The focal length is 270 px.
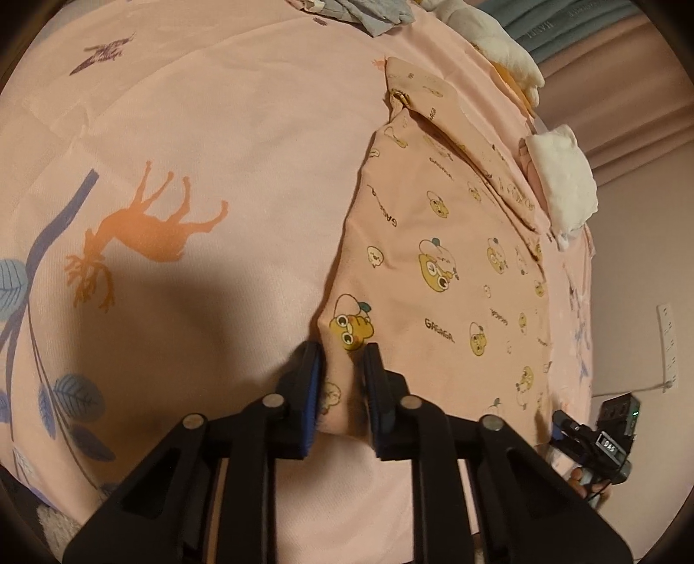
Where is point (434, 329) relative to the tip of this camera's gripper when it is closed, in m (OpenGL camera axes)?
(0.053, 0.007, -0.024)

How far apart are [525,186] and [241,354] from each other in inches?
24.16

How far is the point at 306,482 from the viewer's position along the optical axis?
0.093 meters

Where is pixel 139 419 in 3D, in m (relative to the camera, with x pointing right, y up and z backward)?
(-0.078, -0.051, -0.067)

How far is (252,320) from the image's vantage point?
4.11 inches

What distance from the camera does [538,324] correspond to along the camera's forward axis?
0.281 meters

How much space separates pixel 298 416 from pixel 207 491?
35mm

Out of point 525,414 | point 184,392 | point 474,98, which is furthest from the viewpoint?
point 474,98

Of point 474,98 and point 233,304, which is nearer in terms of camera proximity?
point 233,304

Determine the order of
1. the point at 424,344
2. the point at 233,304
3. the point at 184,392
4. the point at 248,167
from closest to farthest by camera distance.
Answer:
the point at 184,392
the point at 233,304
the point at 248,167
the point at 424,344

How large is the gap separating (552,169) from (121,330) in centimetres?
71.8

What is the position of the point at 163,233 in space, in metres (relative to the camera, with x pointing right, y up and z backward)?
(-0.077, 0.021, -0.091)

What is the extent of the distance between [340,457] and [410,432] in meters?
0.059

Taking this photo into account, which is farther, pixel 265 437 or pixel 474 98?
pixel 474 98

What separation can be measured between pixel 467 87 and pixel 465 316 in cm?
51.7

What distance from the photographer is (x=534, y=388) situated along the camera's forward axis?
9.10 inches

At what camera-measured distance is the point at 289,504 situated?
8.5cm

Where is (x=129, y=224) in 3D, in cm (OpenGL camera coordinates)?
(-9.2, 2.5, -8.2)

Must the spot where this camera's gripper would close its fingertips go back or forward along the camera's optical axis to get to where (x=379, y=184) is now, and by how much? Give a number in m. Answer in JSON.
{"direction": "forward", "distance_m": 0.033}

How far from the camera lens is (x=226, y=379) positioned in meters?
0.092

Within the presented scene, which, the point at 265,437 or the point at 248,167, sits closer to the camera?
the point at 265,437

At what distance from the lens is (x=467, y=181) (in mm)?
254

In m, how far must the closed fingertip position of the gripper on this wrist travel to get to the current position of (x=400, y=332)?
0.030

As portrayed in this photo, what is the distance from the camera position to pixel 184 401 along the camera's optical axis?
80 mm

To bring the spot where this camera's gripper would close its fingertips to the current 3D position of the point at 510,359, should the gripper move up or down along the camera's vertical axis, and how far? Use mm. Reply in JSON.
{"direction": "down", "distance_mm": 35}

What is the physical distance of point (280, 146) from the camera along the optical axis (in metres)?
0.137

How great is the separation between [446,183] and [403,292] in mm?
138
